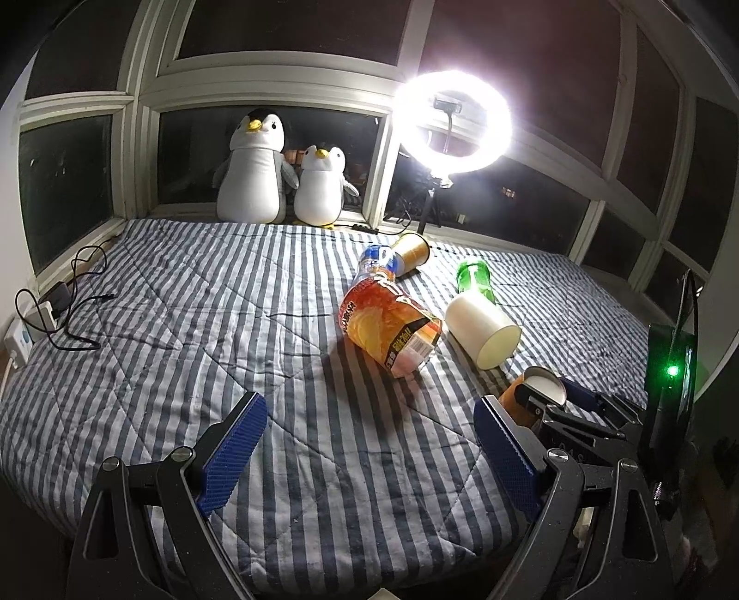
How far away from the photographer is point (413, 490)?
0.208 metres

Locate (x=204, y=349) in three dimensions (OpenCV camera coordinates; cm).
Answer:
(-19.1, 4.0, 28.3)

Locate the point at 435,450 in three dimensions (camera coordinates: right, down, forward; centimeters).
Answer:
(6.1, 13.0, 24.5)

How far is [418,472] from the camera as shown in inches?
8.80

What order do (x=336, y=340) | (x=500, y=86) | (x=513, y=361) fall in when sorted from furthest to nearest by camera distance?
(x=500, y=86) > (x=513, y=361) > (x=336, y=340)

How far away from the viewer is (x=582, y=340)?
1.556 ft

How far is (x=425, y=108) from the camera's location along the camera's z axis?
0.564 m

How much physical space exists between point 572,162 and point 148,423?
1218 millimetres

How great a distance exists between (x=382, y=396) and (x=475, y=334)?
0.141 metres

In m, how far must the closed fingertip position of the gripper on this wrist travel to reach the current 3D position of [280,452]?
0.141

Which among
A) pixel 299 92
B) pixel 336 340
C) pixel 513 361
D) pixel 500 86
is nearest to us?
pixel 336 340

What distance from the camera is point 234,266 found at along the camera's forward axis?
1.447 feet

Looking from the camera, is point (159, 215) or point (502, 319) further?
point (159, 215)

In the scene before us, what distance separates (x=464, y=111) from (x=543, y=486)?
0.778m

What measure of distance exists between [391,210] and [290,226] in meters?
0.310

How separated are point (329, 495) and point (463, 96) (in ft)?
2.631

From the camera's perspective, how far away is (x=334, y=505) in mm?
187

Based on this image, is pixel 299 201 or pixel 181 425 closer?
pixel 181 425

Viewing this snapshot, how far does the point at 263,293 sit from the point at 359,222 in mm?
449

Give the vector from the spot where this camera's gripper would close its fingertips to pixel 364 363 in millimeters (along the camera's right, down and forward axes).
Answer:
(-8, 21, 194)

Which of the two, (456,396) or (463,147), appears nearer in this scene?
(456,396)

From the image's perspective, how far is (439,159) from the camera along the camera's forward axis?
1.971ft

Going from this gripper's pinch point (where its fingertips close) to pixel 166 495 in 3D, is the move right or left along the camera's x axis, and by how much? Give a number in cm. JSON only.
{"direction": "left", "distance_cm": 5.4}

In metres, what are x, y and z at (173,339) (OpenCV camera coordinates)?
(-0.237, 0.031, 0.280)

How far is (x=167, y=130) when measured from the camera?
0.512m

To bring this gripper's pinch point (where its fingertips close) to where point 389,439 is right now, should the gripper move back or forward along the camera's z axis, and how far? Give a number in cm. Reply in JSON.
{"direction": "forward", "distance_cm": 11.6}

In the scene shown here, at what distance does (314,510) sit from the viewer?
18.0 centimetres
